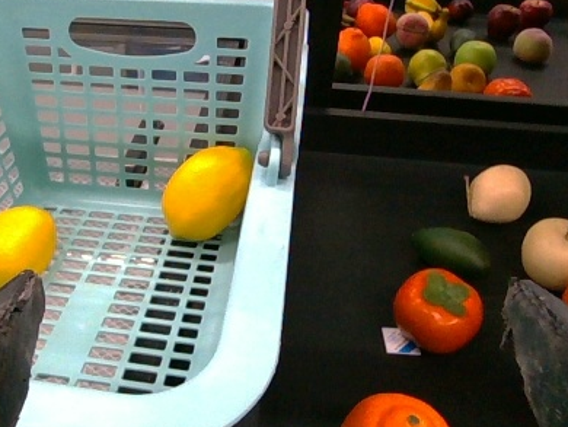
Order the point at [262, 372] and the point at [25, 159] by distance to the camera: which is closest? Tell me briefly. The point at [262, 372].
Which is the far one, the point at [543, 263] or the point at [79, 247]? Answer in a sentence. The point at [543, 263] is farther.
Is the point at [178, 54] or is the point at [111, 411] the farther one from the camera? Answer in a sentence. The point at [178, 54] is farther.
